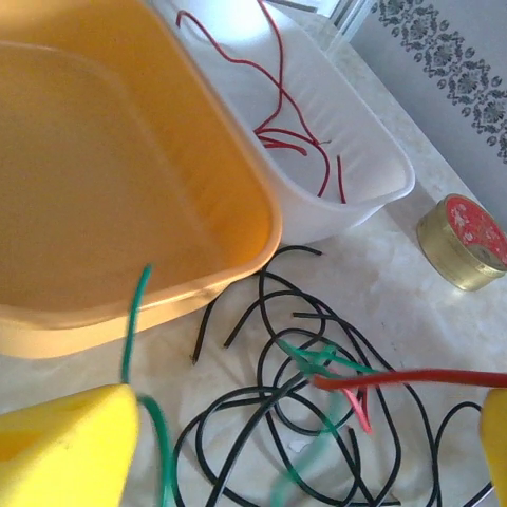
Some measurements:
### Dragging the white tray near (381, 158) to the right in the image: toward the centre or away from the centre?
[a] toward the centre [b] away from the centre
b

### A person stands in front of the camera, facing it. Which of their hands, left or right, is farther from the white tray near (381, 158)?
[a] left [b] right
b

